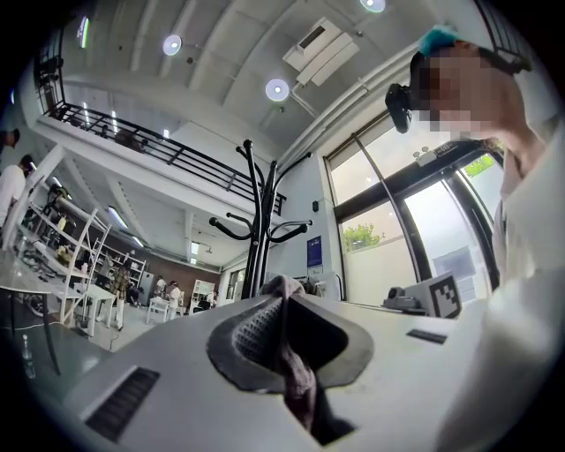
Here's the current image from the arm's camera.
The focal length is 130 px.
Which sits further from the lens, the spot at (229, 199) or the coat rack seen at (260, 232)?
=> The spot at (229, 199).
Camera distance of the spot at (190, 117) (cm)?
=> 243.5 cm.
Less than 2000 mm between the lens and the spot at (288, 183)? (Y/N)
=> N.
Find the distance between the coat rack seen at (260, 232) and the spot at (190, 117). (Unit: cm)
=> 427.2 cm.
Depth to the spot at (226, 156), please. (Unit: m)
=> 2.804 m.
